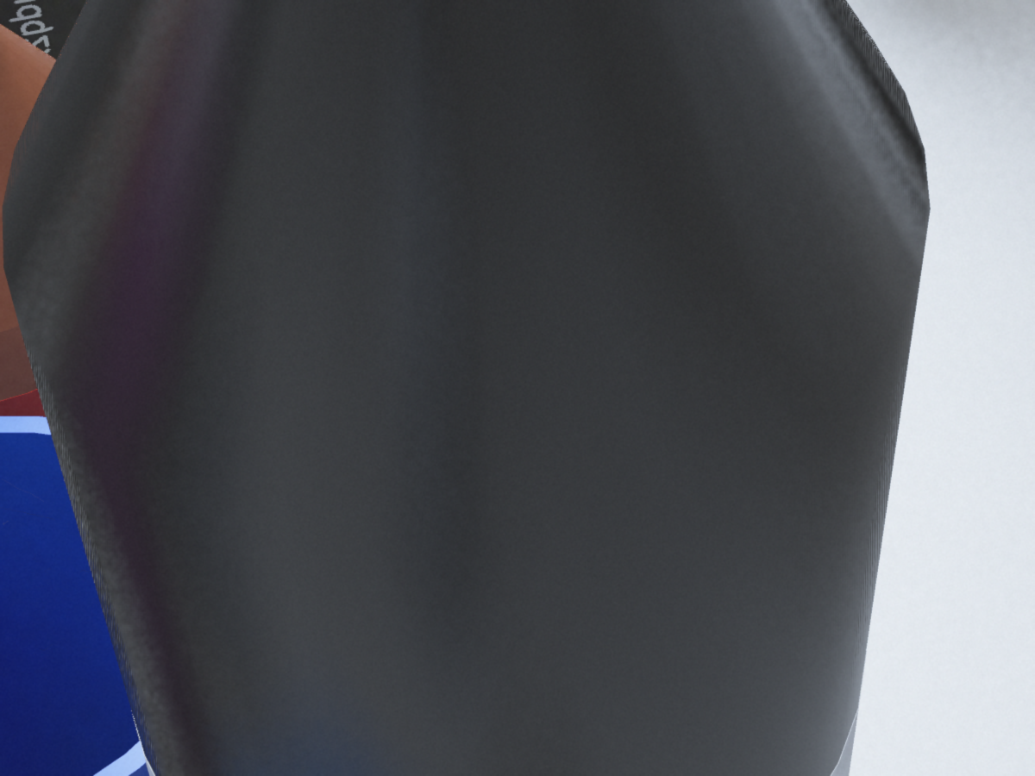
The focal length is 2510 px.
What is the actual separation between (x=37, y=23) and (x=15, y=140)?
0.307 feet

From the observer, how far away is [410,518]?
21.1cm

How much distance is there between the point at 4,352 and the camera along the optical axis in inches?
15.43

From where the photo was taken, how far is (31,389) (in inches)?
15.78

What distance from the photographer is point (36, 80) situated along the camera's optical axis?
1.278 feet

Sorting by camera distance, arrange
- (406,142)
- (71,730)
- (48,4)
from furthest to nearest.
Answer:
(48,4) → (71,730) → (406,142)

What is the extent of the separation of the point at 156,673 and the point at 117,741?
180 millimetres

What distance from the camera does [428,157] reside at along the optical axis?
19.8 cm

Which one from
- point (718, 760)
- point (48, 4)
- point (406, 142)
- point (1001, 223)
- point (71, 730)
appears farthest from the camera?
point (1001, 223)

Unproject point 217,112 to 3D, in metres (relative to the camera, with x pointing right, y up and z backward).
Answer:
(-0.024, 0.022, -0.203)

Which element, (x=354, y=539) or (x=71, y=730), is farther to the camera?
(x=71, y=730)

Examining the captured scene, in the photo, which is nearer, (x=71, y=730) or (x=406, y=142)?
(x=406, y=142)

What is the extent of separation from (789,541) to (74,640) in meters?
0.205

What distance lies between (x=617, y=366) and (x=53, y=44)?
0.292 metres

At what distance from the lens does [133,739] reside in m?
0.427

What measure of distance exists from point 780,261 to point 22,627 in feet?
0.733

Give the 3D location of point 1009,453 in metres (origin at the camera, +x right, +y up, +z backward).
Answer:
(0.099, -0.013, -0.505)

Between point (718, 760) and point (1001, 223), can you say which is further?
point (1001, 223)

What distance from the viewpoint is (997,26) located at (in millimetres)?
581

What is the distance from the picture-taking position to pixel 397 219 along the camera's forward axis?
0.200 m

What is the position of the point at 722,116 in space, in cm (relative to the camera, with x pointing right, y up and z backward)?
(1.7, 2.2, -20.6)

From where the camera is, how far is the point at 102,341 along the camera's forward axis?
0.717 feet
